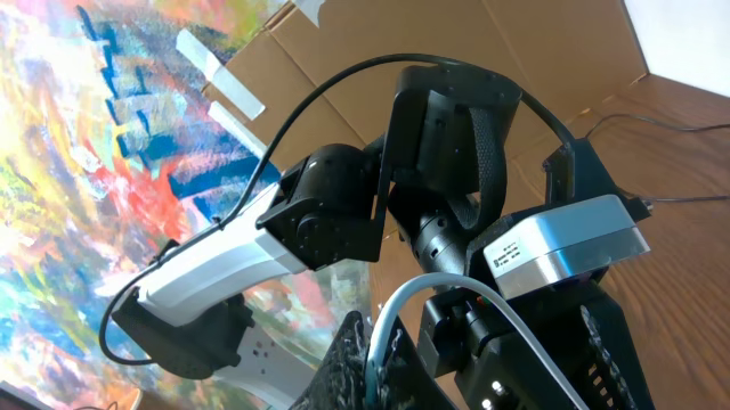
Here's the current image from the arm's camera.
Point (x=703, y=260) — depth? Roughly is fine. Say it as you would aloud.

fifty centimetres

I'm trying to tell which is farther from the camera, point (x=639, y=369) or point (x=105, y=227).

point (x=105, y=227)

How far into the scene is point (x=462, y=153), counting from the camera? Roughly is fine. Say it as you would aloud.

twenty-one centimetres

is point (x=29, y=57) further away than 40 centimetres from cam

yes

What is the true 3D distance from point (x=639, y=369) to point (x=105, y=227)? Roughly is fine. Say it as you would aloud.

one hundred twenty-one centimetres

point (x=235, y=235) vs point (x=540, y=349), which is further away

point (x=235, y=235)

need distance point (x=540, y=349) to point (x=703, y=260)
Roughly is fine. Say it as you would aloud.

fifty-one centimetres

